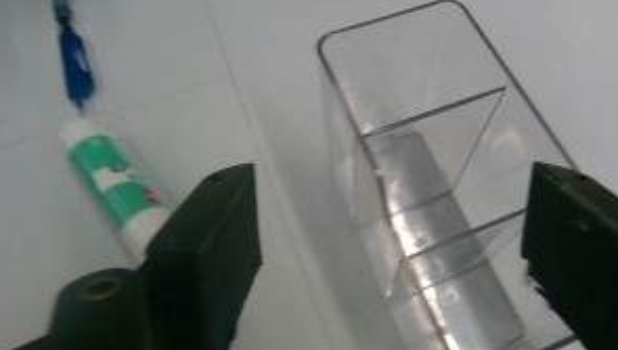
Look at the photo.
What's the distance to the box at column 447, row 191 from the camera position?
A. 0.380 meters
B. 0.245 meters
B
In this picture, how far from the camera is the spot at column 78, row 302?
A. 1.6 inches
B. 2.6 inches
B
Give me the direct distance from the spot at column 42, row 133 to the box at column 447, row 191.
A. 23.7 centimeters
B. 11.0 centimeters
A
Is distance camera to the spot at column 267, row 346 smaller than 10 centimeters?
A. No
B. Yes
A
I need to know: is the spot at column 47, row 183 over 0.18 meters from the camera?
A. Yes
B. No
A
